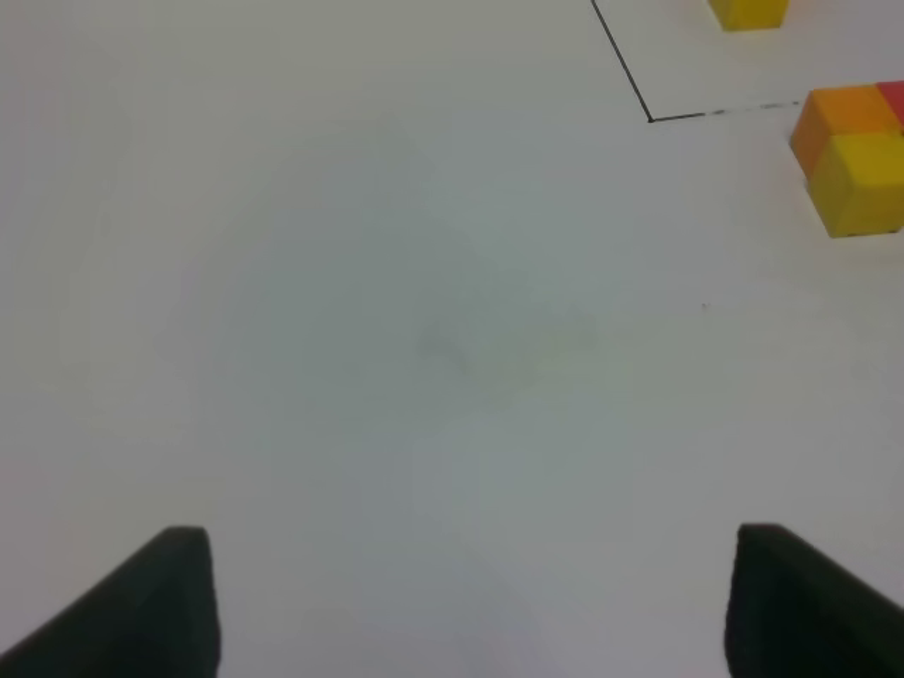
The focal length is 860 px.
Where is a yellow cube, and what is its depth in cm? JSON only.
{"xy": [858, 175], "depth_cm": 45.1}
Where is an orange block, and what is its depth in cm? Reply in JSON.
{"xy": [842, 109], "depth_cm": 47.9}
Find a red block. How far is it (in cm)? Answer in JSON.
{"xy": [893, 91], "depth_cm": 48.5}
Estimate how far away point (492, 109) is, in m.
0.542
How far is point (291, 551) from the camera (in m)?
0.372
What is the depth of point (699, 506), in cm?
38.1
